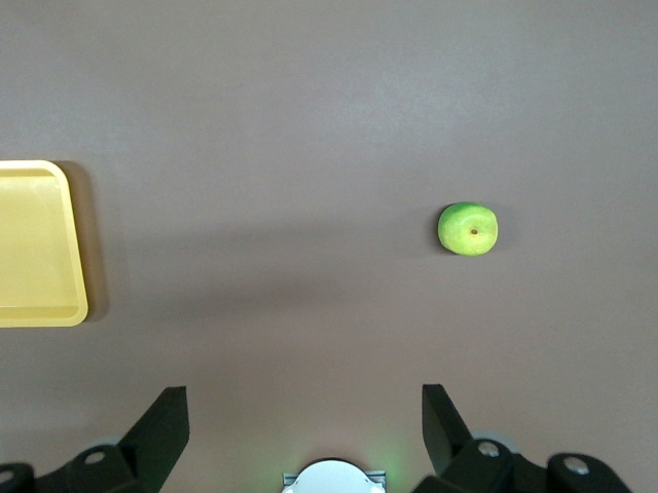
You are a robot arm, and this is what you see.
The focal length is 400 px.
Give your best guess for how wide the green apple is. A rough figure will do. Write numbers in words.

three inches

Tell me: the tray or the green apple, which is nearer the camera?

the green apple

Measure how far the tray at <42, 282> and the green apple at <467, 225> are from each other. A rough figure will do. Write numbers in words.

twenty-seven inches

